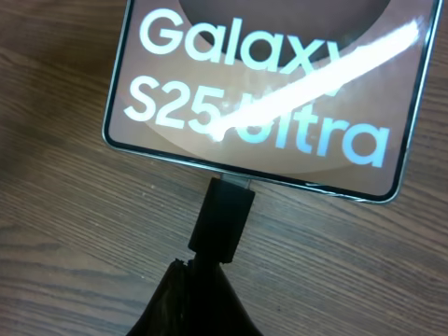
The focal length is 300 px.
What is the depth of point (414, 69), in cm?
7.2
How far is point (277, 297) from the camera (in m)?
0.257
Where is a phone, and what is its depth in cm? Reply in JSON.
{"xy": [266, 88], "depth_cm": 7.5}
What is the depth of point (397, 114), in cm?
7.2
